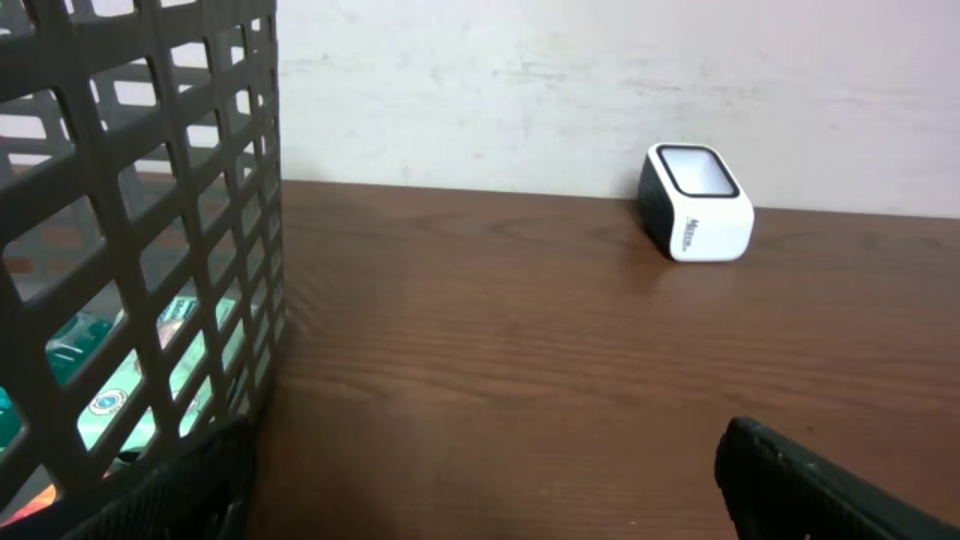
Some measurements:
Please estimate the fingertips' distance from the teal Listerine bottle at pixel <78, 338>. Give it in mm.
It's 275mm.
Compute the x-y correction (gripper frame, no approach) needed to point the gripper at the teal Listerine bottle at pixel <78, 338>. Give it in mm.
Move 219mm left and 76mm down.
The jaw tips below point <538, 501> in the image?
No.
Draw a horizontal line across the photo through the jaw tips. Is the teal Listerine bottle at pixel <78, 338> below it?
No.
